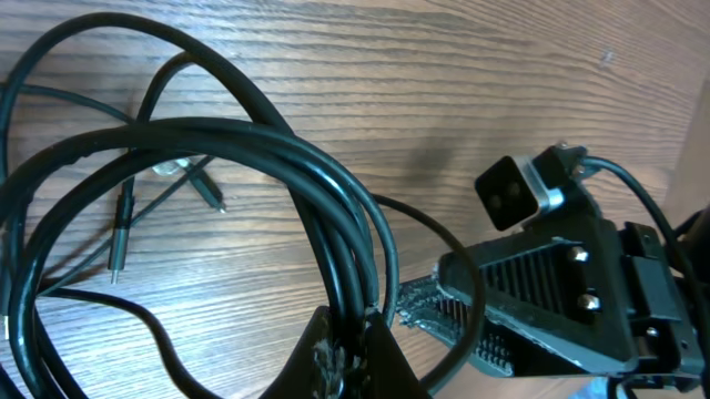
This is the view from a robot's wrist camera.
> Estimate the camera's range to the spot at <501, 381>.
About 48.8 cm
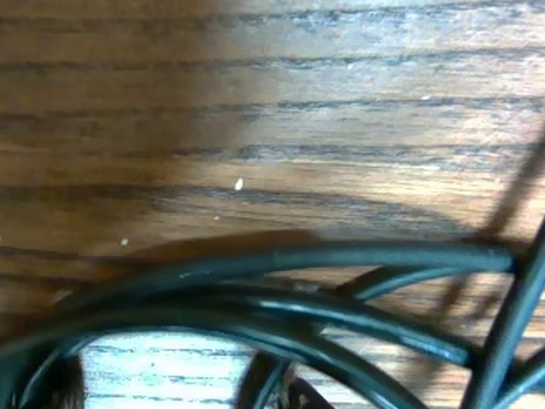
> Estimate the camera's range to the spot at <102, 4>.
About 6.6 cm
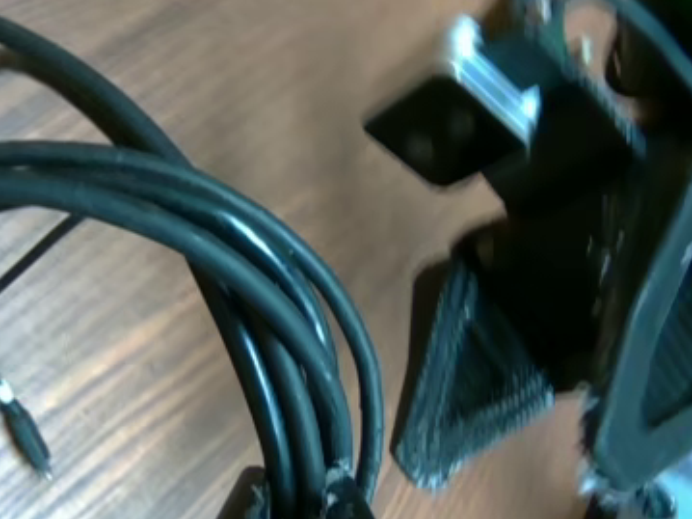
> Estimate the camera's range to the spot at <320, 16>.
About 39.2 cm
